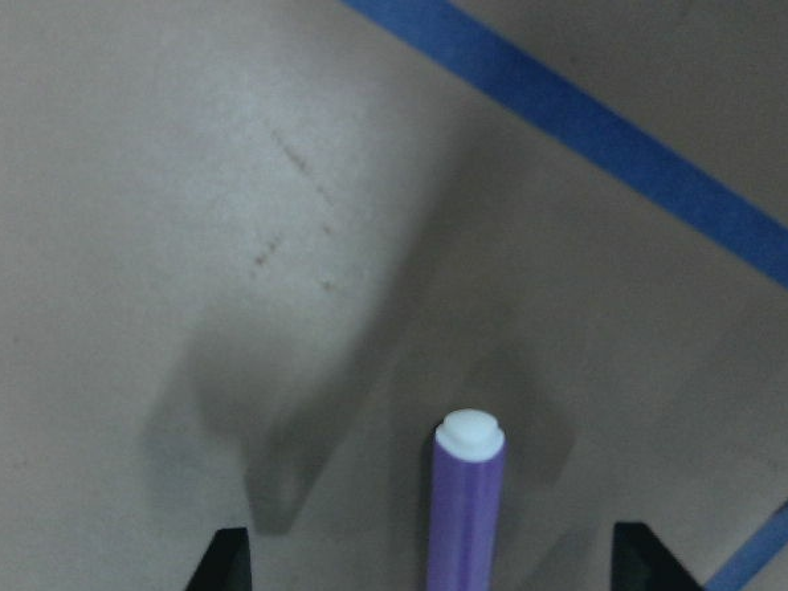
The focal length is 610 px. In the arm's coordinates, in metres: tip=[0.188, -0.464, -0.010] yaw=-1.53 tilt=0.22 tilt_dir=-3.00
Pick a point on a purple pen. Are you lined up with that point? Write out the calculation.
Purple pen: pixel (469, 457)
Going straight down, the gripper lands at: (427, 540)
Error right in the picture ≈ 0.007 m
Error up in the picture ≈ 0.034 m
Picture right, in the arm's axes = (cos(yaw), sin(yaw)) = (cos(-1.53), sin(-1.53)) = (0.041, -0.999)
Picture up, in the arm's axes = (-sin(yaw), cos(yaw)) = (0.999, 0.041)
Move = error right * picture right + error up * picture up = 0.007 * (0.041, -0.999) + 0.034 * (0.999, 0.041) = (0.034, -0.006) m
Goal = tip + move = (0.188, -0.464) + (0.034, -0.006) = (0.222, -0.470) m
Distance to move = sqrt(0.034^2 + (-0.006)^2) = 0.035 m
Lined up (within 0.02 m)? 0.035 >= 0.02, so no
